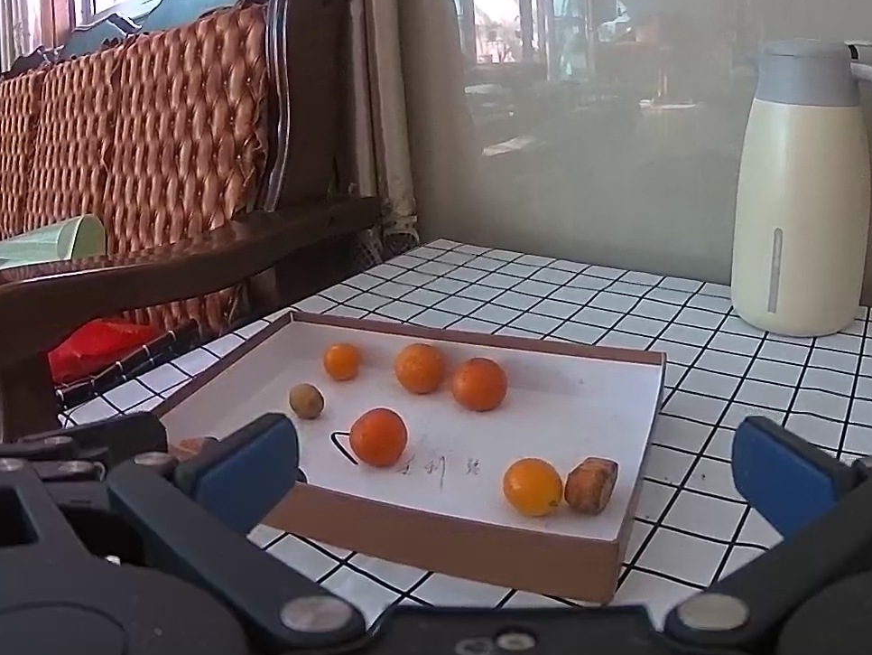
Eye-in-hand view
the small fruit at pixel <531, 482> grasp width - 35 millimetres.
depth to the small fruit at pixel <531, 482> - 383 millimetres.
